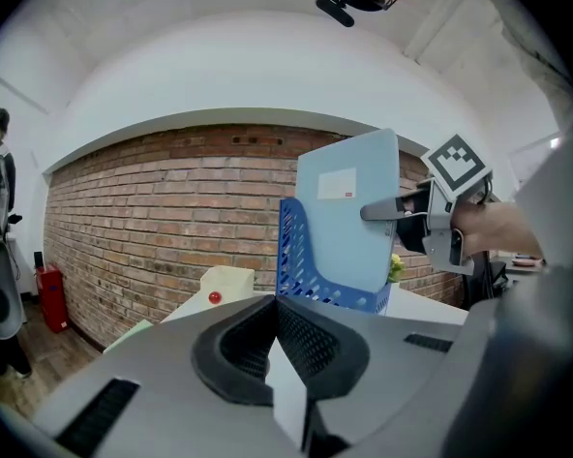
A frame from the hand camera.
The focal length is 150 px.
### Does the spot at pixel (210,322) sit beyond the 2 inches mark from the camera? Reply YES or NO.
YES

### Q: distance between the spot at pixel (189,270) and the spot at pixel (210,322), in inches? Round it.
22 inches

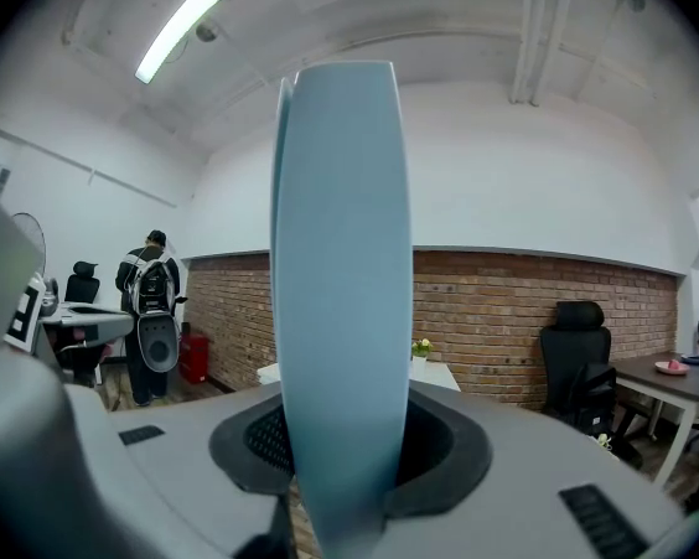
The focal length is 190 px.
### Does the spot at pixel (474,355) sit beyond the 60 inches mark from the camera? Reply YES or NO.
NO

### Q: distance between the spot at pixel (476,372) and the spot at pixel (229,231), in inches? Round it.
88 inches

